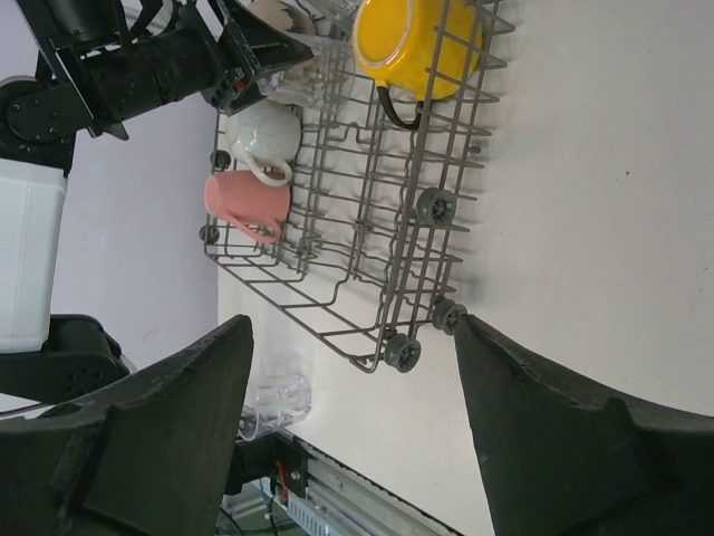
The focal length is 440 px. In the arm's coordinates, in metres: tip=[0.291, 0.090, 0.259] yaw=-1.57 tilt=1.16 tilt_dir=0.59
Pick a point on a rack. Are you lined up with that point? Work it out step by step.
Rack: at (363, 248)
Going straight down, the gripper lands at: (635, 285)
Gap right in the picture ~ -0.295 m
Gap up in the picture ~ 0.029 m
Picture right, in the arm's axes = (cos(yaw), sin(yaw)) = (cos(-1.57), sin(-1.57)) = (0.001, -1.000)
Picture up, in the arm's axes = (-sin(yaw), cos(yaw)) = (1.000, 0.001)
Move = gap right * picture right + gap up * picture up = -0.295 * (0.001, -1.000) + 0.029 * (1.000, 0.001) = (0.029, 0.295) m
Goal = tip + move = (0.291, 0.090) + (0.029, 0.295) = (0.320, 0.385) m
Length of the move = sqrt(0.029**2 + 0.295**2) = 0.296 m
Lined up (within 0.02 m)? 0.296 >= 0.02, so no
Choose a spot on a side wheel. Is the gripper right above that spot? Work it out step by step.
Side wheel: at (403, 352)
Going straight down, the gripper lands at: (635, 285)
Gap right in the picture ~ -0.140 m
Gap up in the picture ~ -0.058 m
Picture right, in the arm's axes = (cos(yaw), sin(yaw)) = (cos(-1.57), sin(-1.57)) = (0.001, -1.000)
Picture up, in the arm's axes = (-sin(yaw), cos(yaw)) = (1.000, 0.001)
Move = gap right * picture right + gap up * picture up = -0.140 * (0.001, -1.000) + (-0.058) * (1.000, 0.001) = (-0.058, 0.140) m
Goal = tip + move = (0.291, 0.090) + (-0.058, 0.140) = (0.233, 0.230) m
Length of the move = sqrt((-0.058)**2 + 0.140**2) = 0.152 m
Lined up (within 0.02 m)? 0.152 >= 0.02, so no
